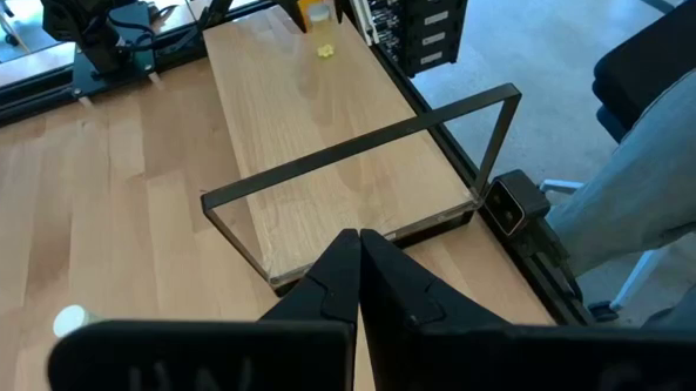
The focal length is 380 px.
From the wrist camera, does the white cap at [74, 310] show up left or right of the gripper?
Left

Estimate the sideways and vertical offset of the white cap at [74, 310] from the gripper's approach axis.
Left: 8.7 inches; down: 6.0 inches

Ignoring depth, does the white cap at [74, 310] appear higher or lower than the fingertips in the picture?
Lower

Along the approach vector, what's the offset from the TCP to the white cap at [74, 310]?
6.4 inches

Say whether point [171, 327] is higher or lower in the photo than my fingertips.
Lower

